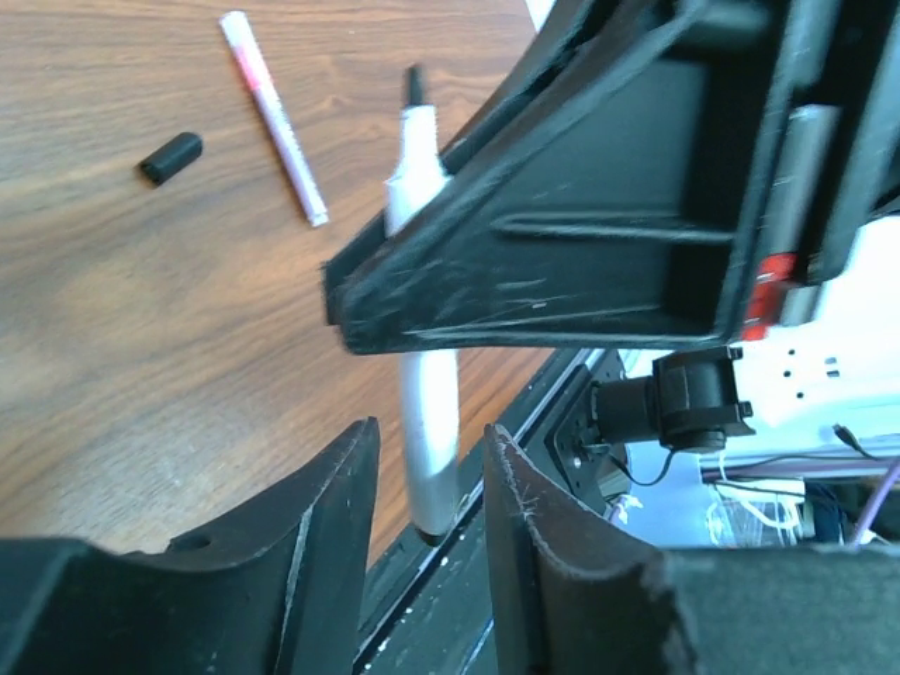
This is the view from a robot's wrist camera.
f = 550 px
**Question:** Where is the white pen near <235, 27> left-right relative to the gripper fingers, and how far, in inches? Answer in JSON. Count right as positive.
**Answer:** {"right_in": -4.4}

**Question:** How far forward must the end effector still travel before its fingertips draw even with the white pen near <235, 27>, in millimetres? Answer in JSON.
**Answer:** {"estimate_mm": 244}

